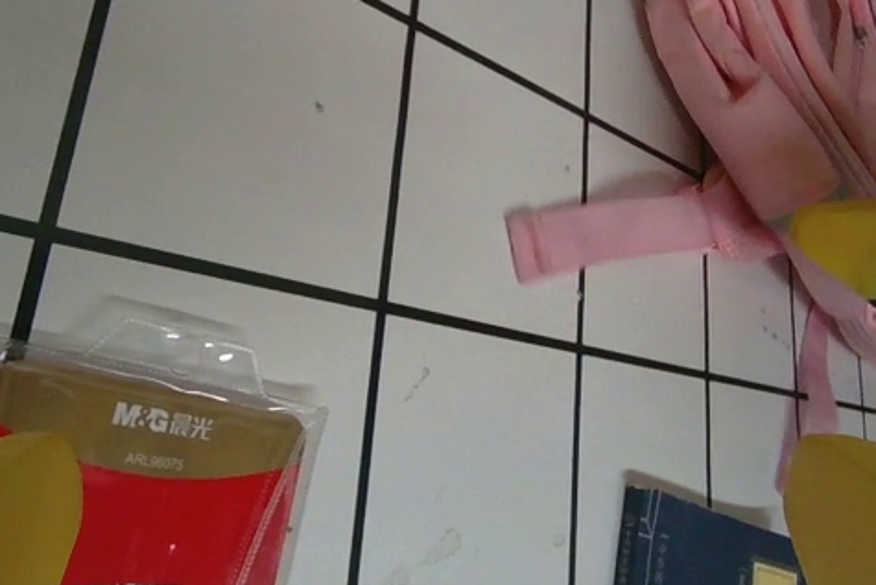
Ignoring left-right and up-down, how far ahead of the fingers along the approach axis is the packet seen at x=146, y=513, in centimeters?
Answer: 4.8 cm.
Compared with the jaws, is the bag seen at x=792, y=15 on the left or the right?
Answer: Right.
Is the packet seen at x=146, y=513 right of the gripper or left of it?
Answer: Left.
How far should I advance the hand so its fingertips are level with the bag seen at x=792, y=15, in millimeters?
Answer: 291 mm.
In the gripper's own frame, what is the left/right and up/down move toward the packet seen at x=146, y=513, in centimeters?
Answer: 6.4 cm left and 6.5 cm down.
